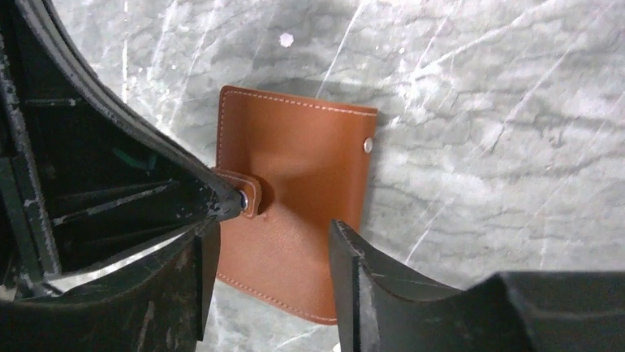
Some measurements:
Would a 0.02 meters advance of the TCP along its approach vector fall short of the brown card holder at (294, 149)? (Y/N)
Y
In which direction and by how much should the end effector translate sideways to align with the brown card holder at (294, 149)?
Close to 0.009 meters to the right.
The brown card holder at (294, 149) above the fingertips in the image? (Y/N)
Y.
